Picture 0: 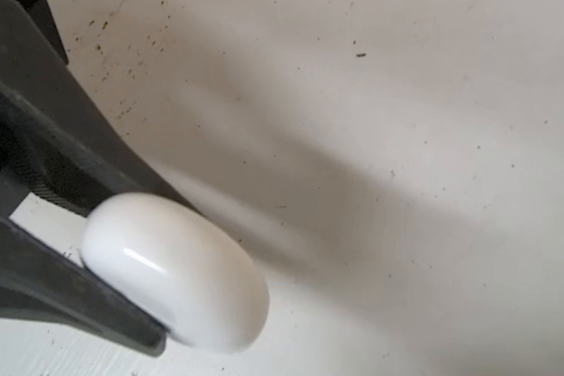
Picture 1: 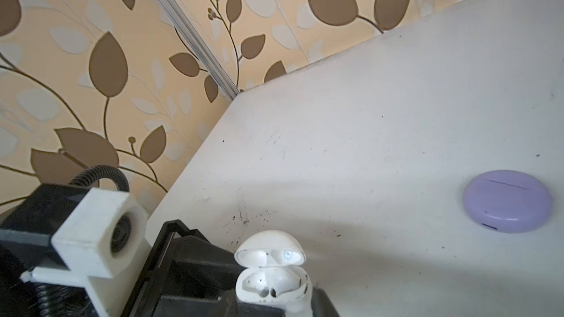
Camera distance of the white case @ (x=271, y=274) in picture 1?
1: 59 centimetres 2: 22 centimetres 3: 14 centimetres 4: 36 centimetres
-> 3
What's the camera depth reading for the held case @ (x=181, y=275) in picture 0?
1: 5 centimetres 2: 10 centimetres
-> 2
